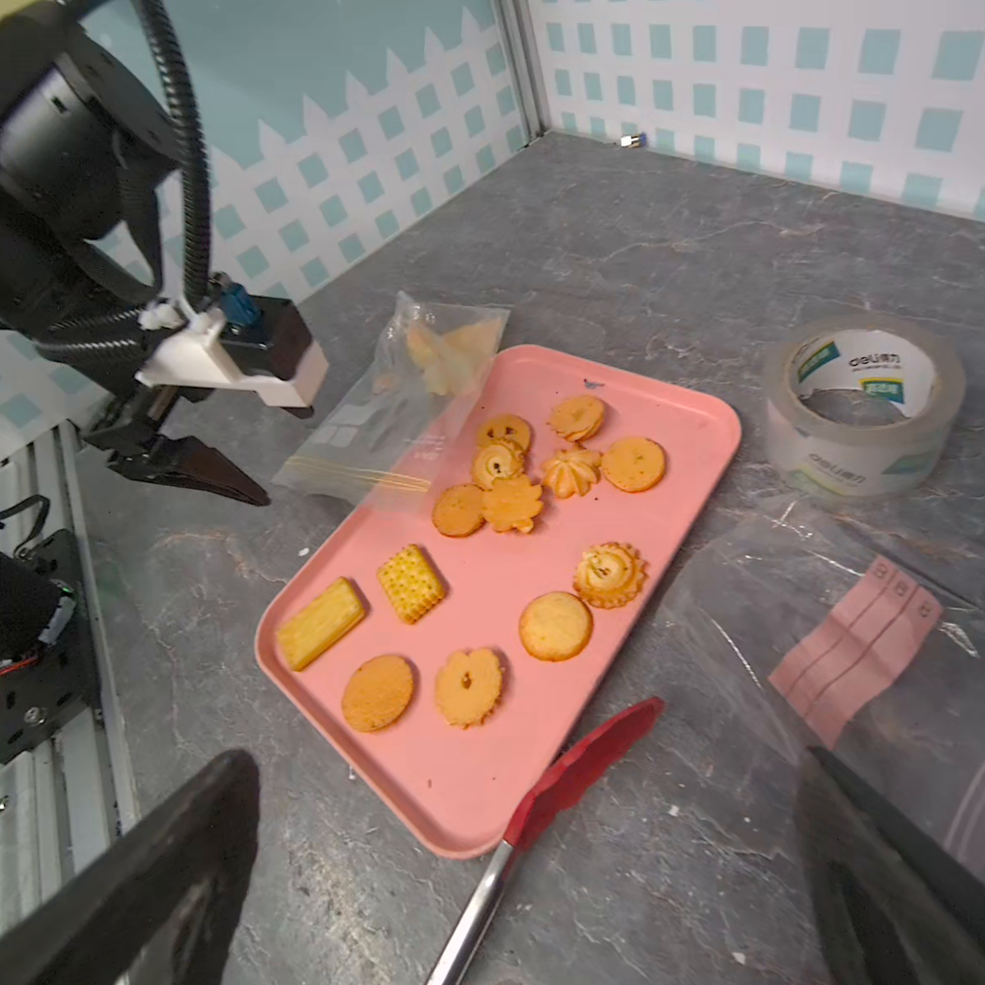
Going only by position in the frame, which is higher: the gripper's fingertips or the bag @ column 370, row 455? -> the bag @ column 370, row 455
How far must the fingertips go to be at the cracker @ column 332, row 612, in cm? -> 30.2 cm
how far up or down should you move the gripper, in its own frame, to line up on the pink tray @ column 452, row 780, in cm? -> 17.4 cm down
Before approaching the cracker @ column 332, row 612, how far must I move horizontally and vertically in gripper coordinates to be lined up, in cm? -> 13.0 cm to the left and 15.0 cm down
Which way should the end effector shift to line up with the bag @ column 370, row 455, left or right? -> left
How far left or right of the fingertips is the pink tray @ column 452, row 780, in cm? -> 4.0 cm to the left
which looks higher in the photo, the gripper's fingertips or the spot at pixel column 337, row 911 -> the gripper's fingertips
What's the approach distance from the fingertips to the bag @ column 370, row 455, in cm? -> 35.6 cm
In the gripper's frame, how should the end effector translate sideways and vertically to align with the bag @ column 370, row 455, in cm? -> 13.2 cm to the left and 10.0 cm down
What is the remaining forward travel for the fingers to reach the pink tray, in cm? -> 13.1 cm
